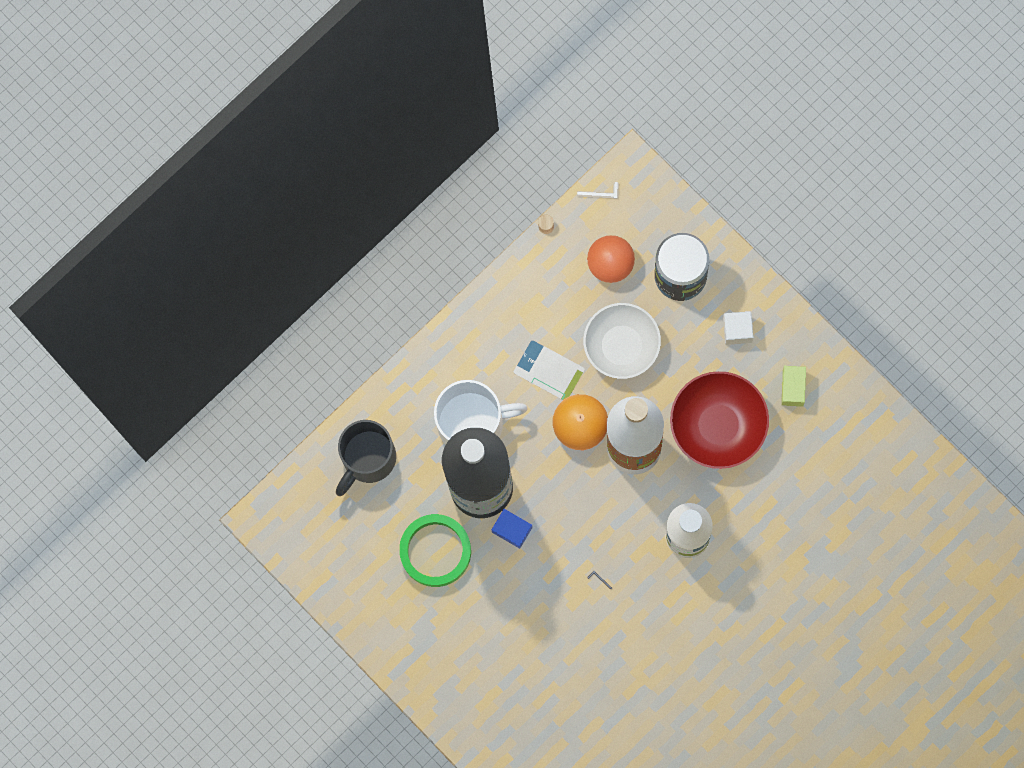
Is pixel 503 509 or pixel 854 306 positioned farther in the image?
pixel 854 306

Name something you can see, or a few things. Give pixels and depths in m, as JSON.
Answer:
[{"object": "block", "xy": [793, 386], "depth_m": 4.395}]

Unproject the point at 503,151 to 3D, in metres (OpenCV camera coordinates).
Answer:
(-0.015, -0.397, 5.422)

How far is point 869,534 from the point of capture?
4.387 metres

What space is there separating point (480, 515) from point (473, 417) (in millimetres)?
144

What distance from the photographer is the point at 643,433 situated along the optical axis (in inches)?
165.16

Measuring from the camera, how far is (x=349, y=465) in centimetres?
442.2

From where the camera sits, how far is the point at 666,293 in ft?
14.544

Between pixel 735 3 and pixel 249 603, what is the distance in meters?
1.320

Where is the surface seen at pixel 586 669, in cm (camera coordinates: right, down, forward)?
(10.2, 39.2, 436.4)

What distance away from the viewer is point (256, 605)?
529.0 cm

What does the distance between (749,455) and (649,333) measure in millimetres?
224

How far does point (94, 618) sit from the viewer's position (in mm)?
5294

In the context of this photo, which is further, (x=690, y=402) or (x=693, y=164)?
(x=693, y=164)

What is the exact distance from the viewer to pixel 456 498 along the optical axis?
430.3 centimetres

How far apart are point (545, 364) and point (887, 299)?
1.090m

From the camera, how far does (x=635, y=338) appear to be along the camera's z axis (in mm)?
4444
